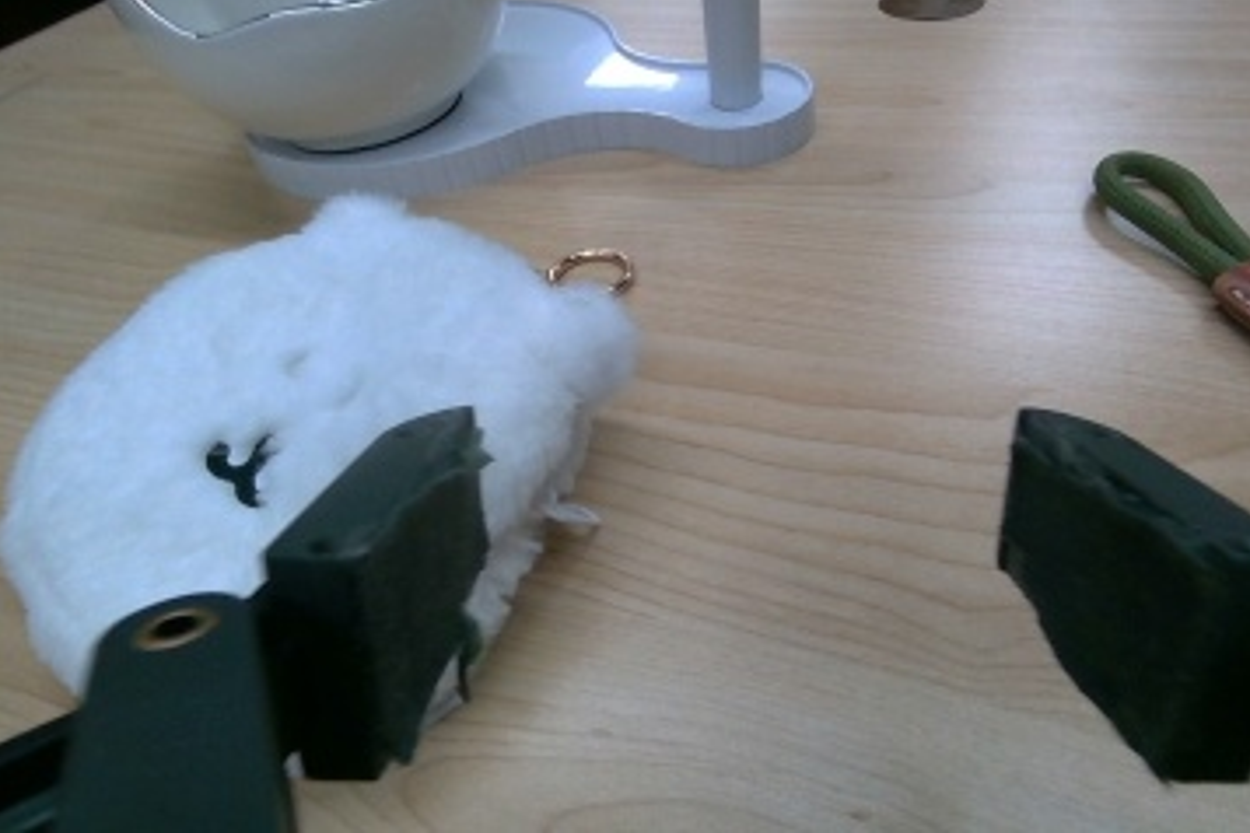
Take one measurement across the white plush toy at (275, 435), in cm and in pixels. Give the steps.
Actual size ≈ 13.4 cm
Edge pixels: (17, 469), (611, 393)
Size in pixels = √((611 − 17)² + (469 − 393)²) = 599 px
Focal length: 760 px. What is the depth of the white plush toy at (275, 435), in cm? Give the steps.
Depth = focal length × actual size / size in pixels = 760 × 13.4 / 599 = 17.0 cm
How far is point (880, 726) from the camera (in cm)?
13.9
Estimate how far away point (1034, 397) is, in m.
0.19
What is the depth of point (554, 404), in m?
0.16
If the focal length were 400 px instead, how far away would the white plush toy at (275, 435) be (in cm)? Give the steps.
Depth = focal length × actual size / size in pixels = 400 × 13.4 / 599 = 8.9 cm
